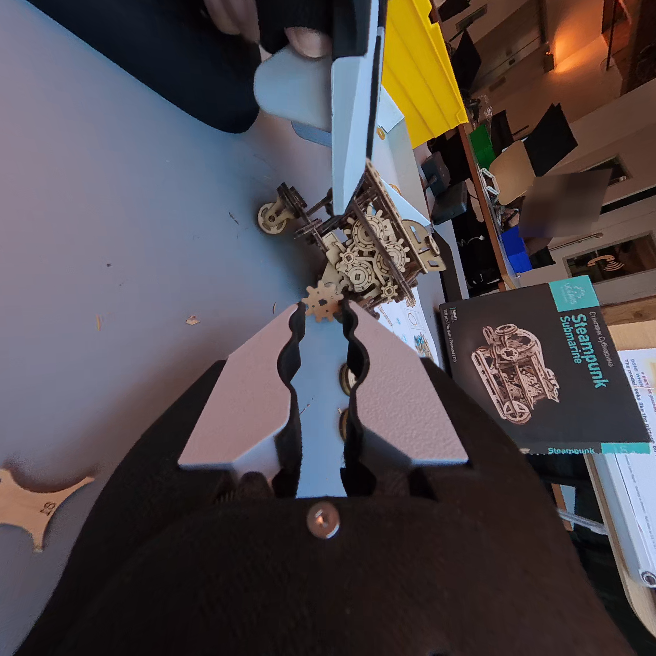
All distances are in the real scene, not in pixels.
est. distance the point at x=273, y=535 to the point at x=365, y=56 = 16.7 centimeters
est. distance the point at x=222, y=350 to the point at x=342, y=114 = 12.8 centimeters
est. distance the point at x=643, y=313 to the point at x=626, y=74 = 461.7 centimeters
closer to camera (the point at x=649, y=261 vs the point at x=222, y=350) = the point at x=222, y=350
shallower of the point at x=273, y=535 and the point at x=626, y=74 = the point at x=273, y=535
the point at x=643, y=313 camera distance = 191.6 centimeters
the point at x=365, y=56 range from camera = 11.6 centimeters
